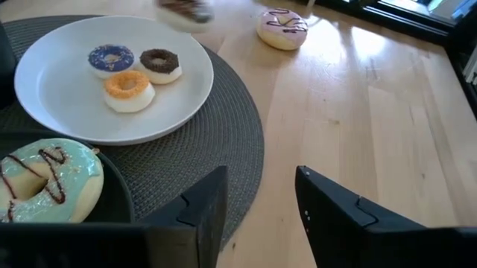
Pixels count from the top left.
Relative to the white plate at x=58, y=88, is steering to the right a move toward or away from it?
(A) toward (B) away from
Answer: (B)
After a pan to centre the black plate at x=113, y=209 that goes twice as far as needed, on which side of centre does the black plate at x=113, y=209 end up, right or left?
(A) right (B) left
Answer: (A)
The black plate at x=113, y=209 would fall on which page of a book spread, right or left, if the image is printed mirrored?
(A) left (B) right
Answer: (B)
